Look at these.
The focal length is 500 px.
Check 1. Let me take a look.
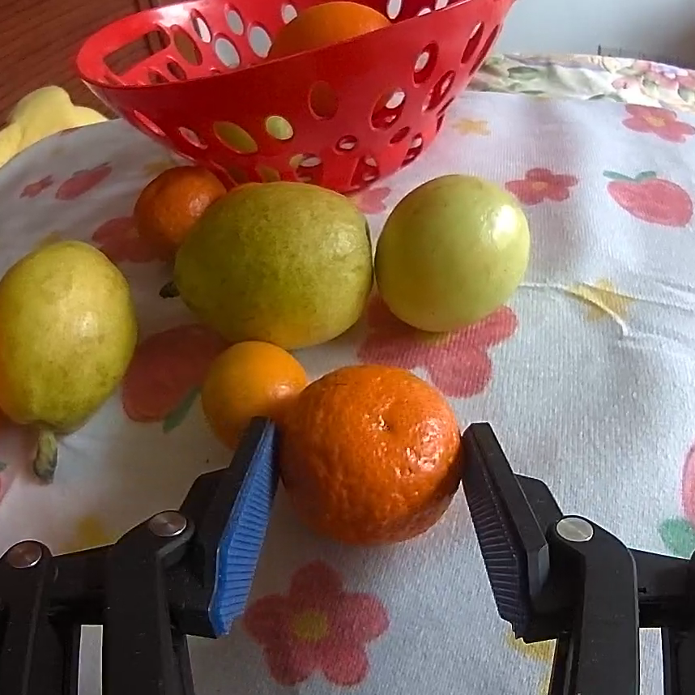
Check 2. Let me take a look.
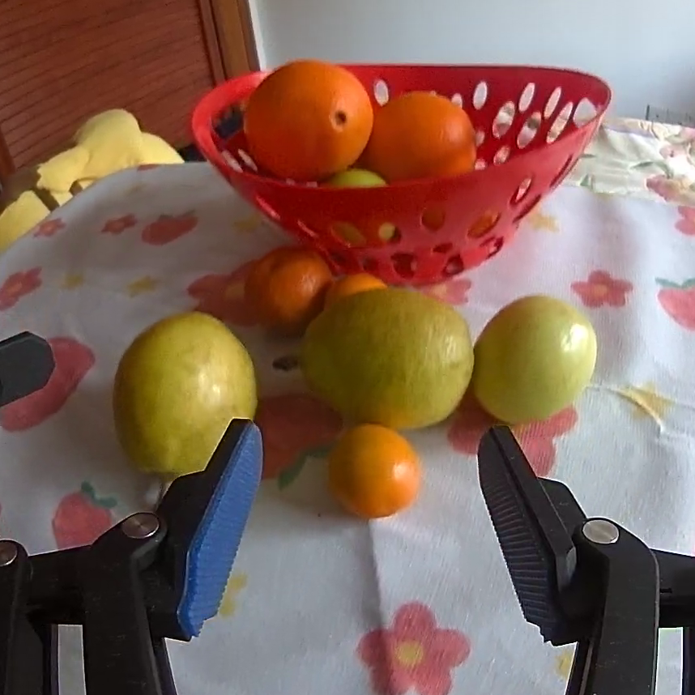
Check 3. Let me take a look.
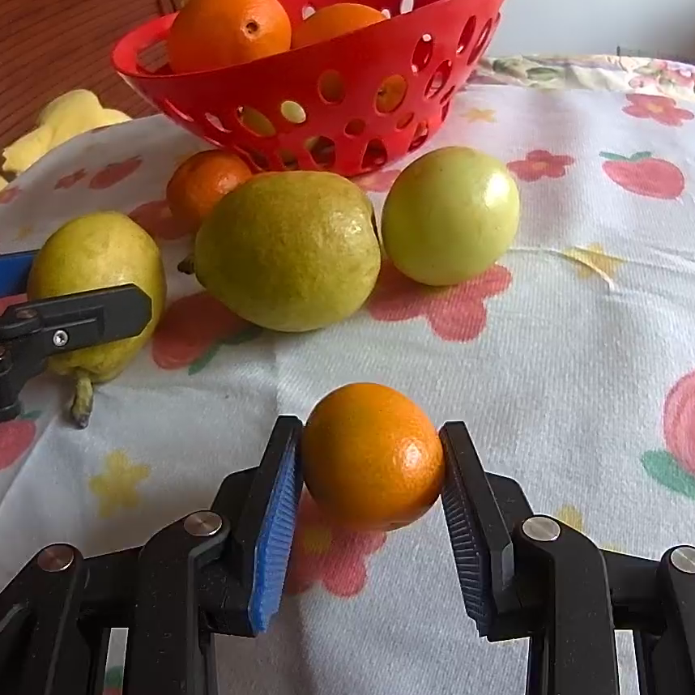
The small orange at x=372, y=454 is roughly 31 mm across.
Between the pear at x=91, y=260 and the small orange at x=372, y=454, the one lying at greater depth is the pear.
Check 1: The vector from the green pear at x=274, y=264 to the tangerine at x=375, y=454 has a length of 67 mm.
